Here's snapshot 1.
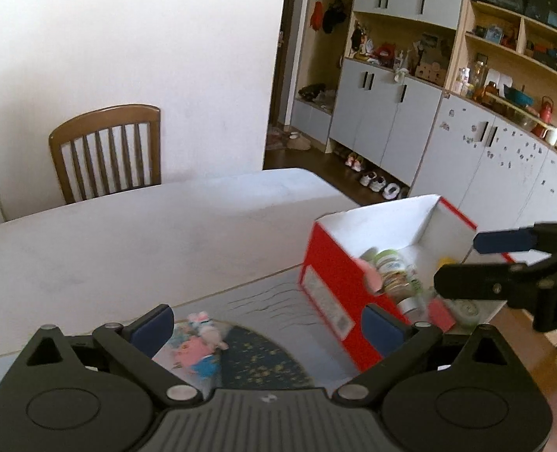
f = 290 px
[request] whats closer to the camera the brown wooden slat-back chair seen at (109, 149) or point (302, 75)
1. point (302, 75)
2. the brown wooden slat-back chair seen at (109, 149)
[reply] 2
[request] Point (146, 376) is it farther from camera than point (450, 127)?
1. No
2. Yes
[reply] 1
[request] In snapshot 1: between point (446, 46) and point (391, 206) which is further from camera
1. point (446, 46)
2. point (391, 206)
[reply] 1
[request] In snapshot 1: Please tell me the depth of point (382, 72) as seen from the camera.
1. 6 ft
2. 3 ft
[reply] 1
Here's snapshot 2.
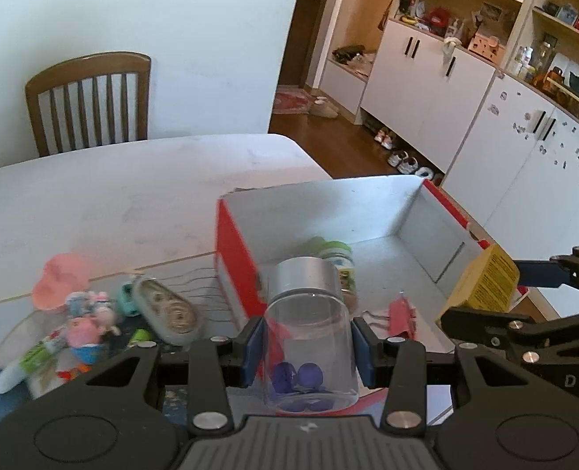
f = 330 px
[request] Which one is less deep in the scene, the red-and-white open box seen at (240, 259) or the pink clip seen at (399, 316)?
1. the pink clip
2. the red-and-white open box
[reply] 2
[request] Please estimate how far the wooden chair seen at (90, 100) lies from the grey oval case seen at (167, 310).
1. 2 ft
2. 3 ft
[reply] 2
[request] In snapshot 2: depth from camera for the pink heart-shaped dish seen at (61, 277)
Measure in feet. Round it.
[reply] 1 ft.
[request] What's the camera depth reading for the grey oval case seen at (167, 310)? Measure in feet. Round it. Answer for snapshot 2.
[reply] 1 ft.
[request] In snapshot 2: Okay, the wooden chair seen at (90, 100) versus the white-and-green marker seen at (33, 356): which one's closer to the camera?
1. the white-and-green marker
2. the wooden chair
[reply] 1
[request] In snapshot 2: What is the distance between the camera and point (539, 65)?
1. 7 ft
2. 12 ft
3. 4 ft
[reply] 3
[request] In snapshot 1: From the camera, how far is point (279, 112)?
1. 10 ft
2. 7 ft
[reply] 1
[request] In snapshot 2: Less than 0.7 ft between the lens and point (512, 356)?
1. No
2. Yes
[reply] 2
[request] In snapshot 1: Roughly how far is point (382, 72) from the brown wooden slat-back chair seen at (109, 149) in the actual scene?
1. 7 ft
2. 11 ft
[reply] 1
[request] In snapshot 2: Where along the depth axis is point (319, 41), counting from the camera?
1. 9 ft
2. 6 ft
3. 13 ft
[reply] 1
